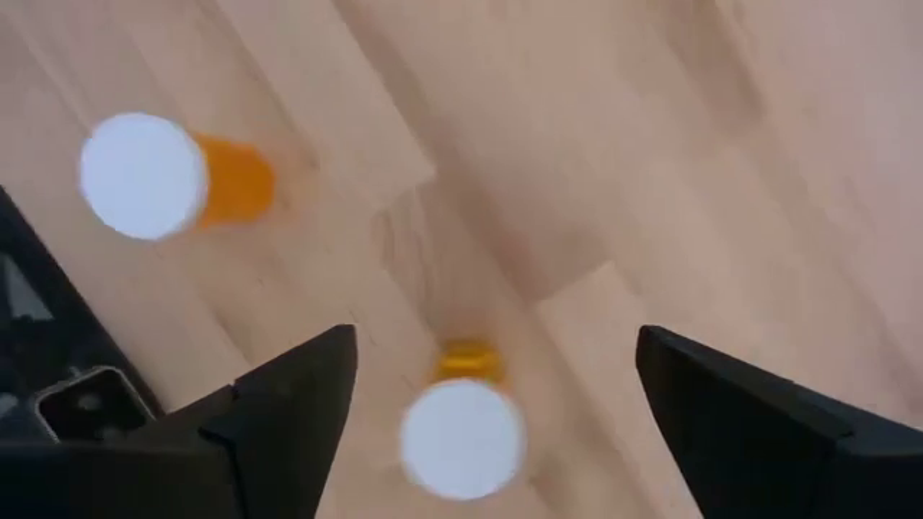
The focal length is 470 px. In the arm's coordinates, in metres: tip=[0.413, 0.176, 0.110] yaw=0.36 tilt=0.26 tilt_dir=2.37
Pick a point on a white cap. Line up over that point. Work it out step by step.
White cap: pixel (142, 159)
Spot straight below the gripper: (508, 270)
Gap right in the image: about -0.130 m
Gap up in the image: about 0.048 m
Image right, in the arm's axes = (cos(yaw), sin(yaw)) = (cos(0.36), sin(0.36)) = (0.936, 0.352)
Image up, in the arm's axes = (-sin(yaw), cos(yaw)) = (-0.352, 0.936)
Move = gap right * image right + gap up * image up = -0.130 * (0.936, 0.352) + 0.048 * (-0.352, 0.936) = (-0.139, -0.001) m
Goal = tip + move = (0.413, 0.176) + (-0.139, -0.001) = (0.274, 0.175) m
Distance to move = sqrt((-0.139)^2 + (-0.001)^2) = 0.139 m
Lined up before the move (within 0.02 m)? 0.139 >= 0.02, so no
